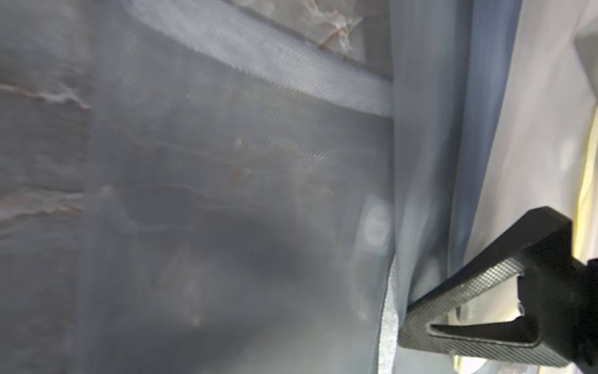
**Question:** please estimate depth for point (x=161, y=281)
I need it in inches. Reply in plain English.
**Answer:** It's 3.2 in away.

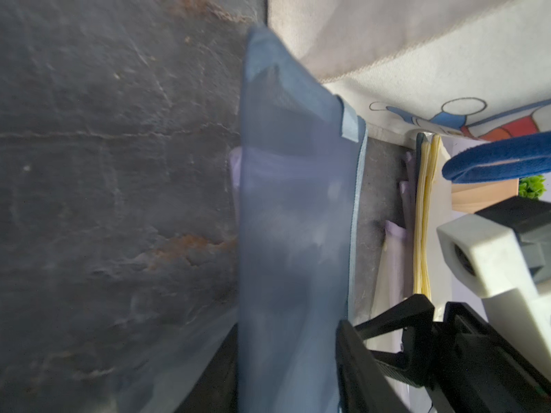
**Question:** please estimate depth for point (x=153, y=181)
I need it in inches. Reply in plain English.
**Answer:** It's 3.7 in away.

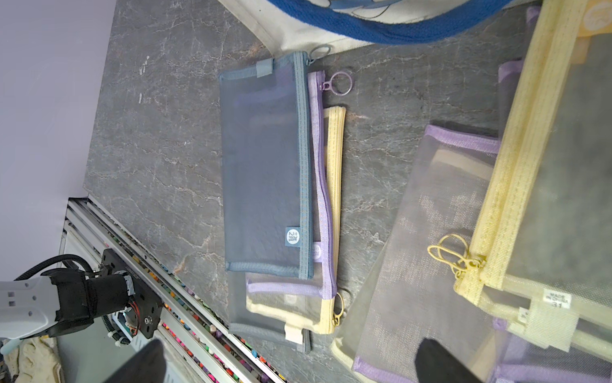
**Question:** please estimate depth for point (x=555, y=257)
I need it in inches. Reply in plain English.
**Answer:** It's 7.3 in away.

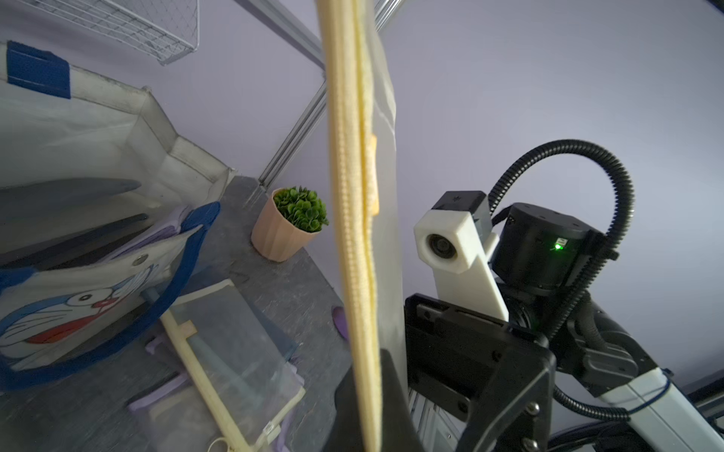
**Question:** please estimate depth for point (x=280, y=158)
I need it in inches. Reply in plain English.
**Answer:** It's 30.6 in away.

